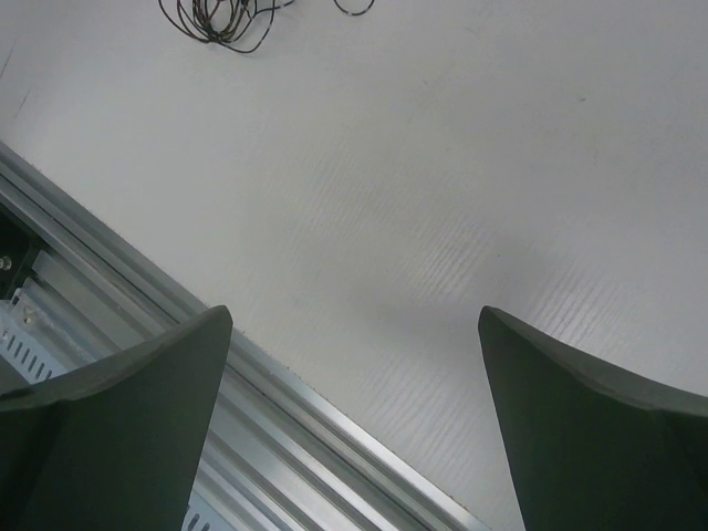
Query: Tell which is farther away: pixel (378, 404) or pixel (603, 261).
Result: pixel (378, 404)
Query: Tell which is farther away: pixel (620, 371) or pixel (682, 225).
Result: pixel (682, 225)
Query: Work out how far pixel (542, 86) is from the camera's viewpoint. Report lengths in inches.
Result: 10.6 in
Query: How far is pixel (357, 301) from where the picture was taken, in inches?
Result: 11.9 in
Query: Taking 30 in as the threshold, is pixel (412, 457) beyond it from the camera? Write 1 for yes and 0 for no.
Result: 0
